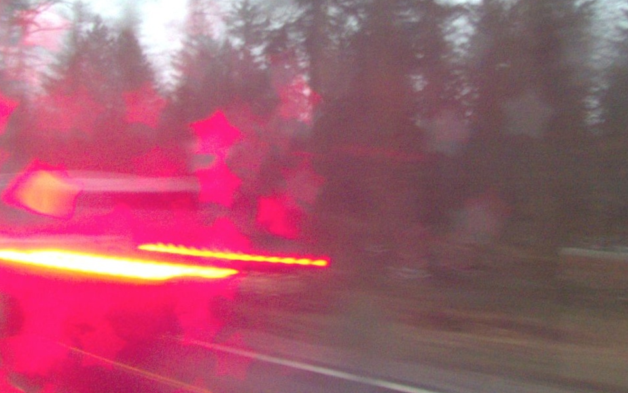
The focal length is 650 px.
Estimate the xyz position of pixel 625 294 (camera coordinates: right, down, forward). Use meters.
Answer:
(2.27, 0.69, 5.08)

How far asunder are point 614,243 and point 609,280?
278 millimetres

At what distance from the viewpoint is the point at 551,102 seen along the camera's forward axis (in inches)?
508

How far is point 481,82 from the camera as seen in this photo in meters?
15.9

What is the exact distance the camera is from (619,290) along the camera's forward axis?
5.09 metres

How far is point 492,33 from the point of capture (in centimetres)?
1689

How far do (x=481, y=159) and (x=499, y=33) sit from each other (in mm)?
3055

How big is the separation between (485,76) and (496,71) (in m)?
0.38

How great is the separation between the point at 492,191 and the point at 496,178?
329 millimetres

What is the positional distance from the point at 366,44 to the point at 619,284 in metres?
15.6

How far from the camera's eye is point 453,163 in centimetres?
1638

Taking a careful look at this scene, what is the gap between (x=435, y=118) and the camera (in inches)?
647

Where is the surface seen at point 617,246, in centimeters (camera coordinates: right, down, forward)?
(225, 35, 515)

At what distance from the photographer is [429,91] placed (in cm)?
1611

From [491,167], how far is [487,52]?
2815 mm

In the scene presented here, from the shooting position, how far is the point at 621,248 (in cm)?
513

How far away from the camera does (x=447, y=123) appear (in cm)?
1612

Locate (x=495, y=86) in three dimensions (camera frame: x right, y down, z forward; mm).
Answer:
(4456, -2668, 16636)
